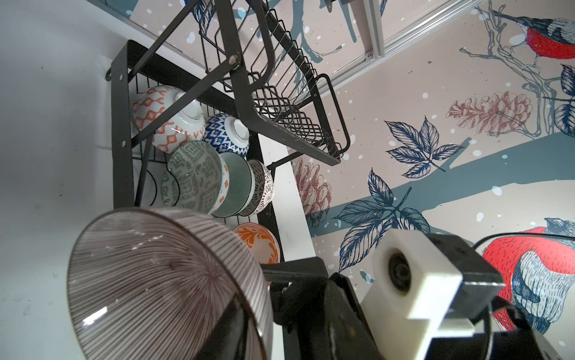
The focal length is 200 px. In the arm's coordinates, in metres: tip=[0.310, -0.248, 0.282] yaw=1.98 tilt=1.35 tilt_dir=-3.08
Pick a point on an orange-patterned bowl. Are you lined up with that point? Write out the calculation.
Orange-patterned bowl: pixel (256, 236)
Spot straight below the gripper: (168, 309)
Error right in the image ≈ 0.196 m
Error up in the image ≈ 0.147 m
Image right, in the arm's axes = (cos(yaw), sin(yaw)) = (cos(1.98), sin(1.98)) = (-0.398, 0.917)
Image up, in the arm's axes = (-sin(yaw), cos(yaw)) = (-0.917, -0.398)
Move = error right × image right + error up × image up = 0.196 × (-0.398, 0.917) + 0.147 × (-0.917, -0.398) = (-0.213, 0.121) m
Goal = tip + move = (0.310, -0.248) + (-0.213, 0.121) = (0.097, -0.127) m
Distance to move = √((-0.213)² + 0.121²) = 0.245 m
Lined up (within 0.02 m)? 0.245 ≥ 0.02, so no
